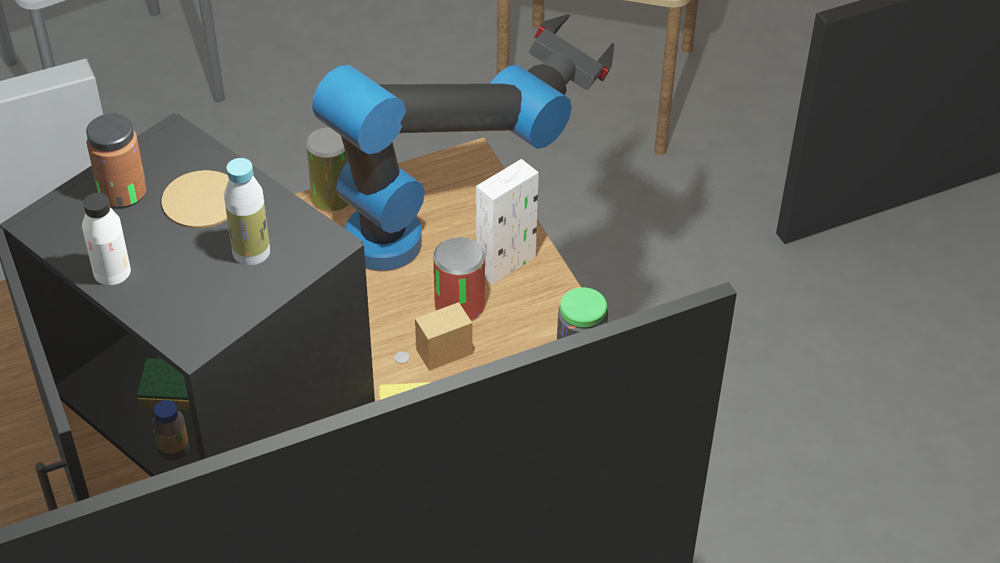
Input: Along the viewing direction, how far away is the coin at <401, 357>?
1. 4.6 feet 2. 8.1 feet 3. 2.7 feet
Output: 2
Input: How far away from the viewer does pixel <986, 254> sit?
1. 12.5 feet 2. 5.9 feet 3. 56.1 feet 4. 26.5 feet
Output: 1
Input: What's the z-distance of the jar at <116, 159> from the camera?
1. 7.0 feet 2. 2.1 feet 3. 3.9 feet
Output: 1
Input: Is the distance from the camera to pixel <115, 418> greater than the distance to the bottle at <104, 241>?
1. Yes 2. No
Output: 1
Input: distance camera pixel <498, 118>
1. 3.7 feet 2. 17.8 feet 3. 8.1 feet 4. 38.9 feet
Output: 3
